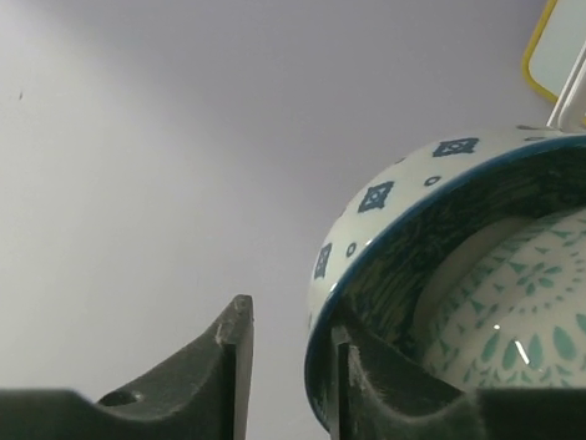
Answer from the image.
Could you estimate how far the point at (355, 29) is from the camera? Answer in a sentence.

The distance between the lens and the point at (355, 29) is 17.8 in.

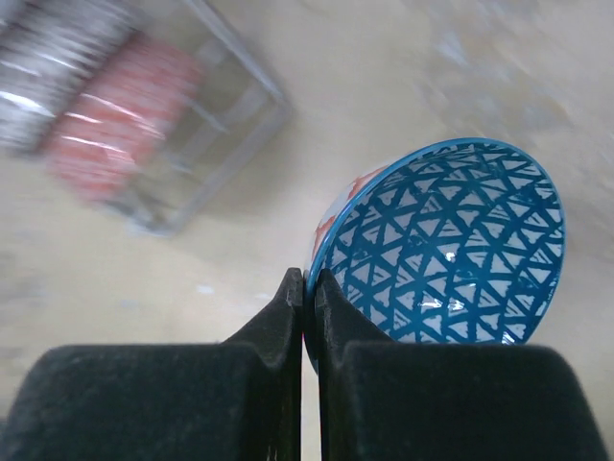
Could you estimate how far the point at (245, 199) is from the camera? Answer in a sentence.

The distance between the lens and the point at (245, 199) is 12.2 in.

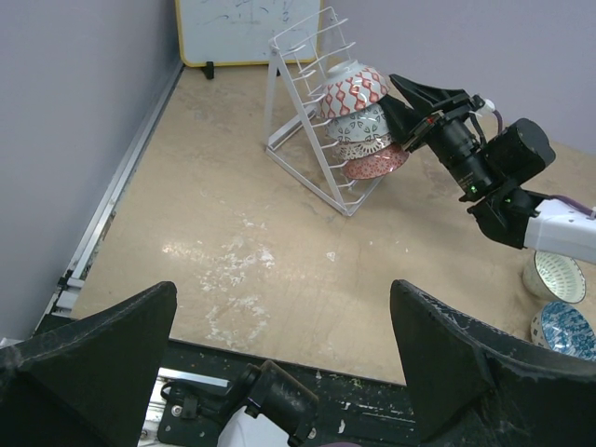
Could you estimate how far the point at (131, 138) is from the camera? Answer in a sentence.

The distance between the lens and the point at (131, 138) is 24.1 in.

